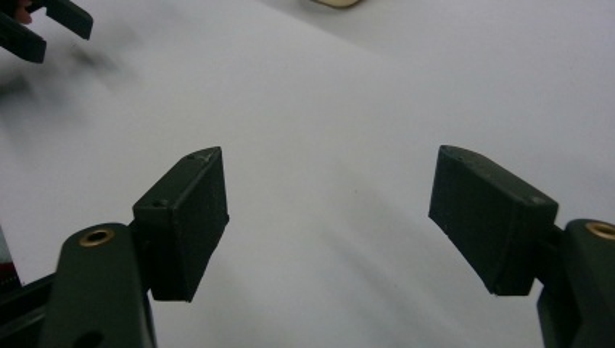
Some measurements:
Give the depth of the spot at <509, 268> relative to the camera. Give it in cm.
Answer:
8 cm or so.
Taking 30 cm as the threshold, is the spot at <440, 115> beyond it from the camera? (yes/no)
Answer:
No
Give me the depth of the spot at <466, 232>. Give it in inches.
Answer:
About 4 in.
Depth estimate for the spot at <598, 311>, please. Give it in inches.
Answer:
About 2 in from the camera.
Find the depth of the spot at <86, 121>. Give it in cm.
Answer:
Maybe 28 cm.
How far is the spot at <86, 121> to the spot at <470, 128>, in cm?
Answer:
approx 32 cm
